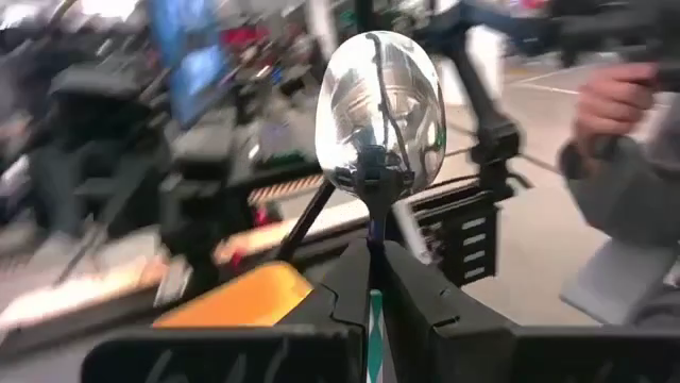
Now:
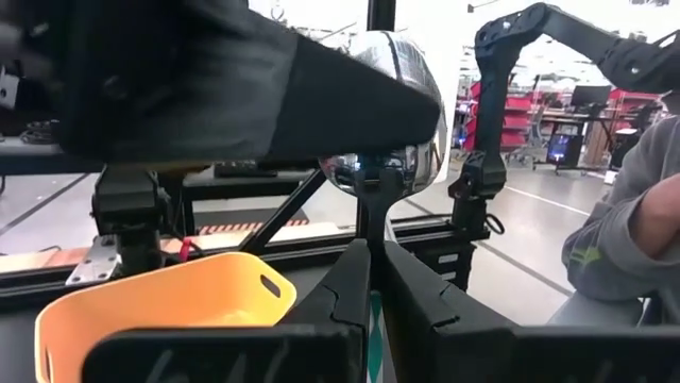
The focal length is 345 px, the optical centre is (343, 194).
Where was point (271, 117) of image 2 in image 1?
moved
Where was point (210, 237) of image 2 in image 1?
[259, 237]
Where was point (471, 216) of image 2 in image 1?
[494, 178]
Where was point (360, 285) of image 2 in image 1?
on the gripper
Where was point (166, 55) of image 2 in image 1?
moved
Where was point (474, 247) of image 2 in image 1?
[498, 208]
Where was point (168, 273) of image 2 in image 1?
[224, 293]
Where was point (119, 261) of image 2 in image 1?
[187, 279]
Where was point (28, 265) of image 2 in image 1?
[127, 284]
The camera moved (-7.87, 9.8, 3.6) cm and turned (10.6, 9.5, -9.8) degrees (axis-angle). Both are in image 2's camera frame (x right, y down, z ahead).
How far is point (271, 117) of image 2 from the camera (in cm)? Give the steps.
In image 1: it moved, so can't triangulate
Depth by eye ≈ 8.0 cm
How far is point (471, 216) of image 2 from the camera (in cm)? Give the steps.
In image 1: (494, 178)
Lens distortion: small
Without the rotation = (494, 178) rotated by (-10.6, -9.5, 9.8) degrees = (427, 261)
Disparity in y = 261 - 216 = 45 px
Pixels from centre = 261 - 194 = 67 px
Depth = (focal length * move down - pixels from centre * move ahead) / disparity = (345 * 9.8 - 67 * 3.6) / 45 = (3381 - 241.2) / 45 = 3139.8 / 45 = 69.8 cm
